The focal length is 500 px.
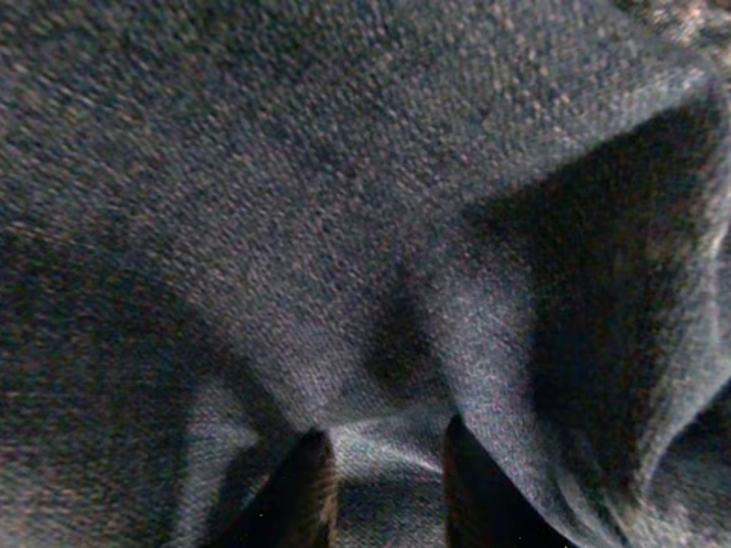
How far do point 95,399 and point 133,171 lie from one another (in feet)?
0.12

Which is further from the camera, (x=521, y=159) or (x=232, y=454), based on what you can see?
(x=232, y=454)

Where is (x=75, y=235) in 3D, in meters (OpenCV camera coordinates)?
(-0.039, -0.005, 0.069)

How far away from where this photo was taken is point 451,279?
0.08 m

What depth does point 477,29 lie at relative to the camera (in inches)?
2.21

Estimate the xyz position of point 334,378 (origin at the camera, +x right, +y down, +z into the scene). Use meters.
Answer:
(-0.005, 0.019, 0.089)

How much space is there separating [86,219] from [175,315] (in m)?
0.02

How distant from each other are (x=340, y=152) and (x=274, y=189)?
11 mm

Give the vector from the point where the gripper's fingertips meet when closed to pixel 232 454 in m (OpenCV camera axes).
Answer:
(-0.029, 0.000, -0.002)

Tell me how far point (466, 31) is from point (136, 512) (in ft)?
0.29

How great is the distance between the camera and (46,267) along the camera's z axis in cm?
7.0

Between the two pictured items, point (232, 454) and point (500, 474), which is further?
point (232, 454)

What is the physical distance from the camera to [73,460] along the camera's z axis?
0.08 meters

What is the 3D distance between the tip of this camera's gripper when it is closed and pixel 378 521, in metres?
0.03

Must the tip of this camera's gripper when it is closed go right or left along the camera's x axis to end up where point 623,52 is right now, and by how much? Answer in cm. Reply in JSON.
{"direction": "right", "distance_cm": 2.6}

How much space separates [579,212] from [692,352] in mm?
23

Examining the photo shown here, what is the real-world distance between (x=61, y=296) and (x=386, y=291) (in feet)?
0.15

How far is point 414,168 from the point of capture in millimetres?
68

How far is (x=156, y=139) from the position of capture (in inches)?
2.51

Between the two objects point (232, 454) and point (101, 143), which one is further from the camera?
point (232, 454)

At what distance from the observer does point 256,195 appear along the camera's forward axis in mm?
70

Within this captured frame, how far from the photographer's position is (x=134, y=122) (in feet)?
0.20

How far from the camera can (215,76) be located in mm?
59

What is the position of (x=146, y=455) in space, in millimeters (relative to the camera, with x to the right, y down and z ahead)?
(-36, 30, 84)
